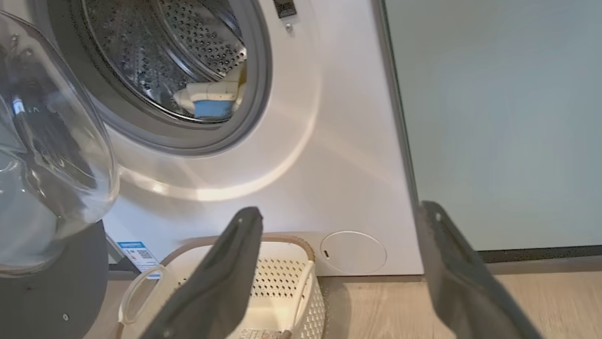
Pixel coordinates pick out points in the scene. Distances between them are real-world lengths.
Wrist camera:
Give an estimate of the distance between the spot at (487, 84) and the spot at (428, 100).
6.3 cm
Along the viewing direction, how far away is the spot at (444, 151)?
43.8 cm
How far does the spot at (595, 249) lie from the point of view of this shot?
48.0 cm
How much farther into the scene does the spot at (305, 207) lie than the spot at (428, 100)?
15.3 cm
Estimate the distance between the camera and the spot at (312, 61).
42.7 cm
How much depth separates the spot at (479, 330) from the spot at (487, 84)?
31.2 cm
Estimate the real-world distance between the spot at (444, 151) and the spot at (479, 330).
40.3 cm
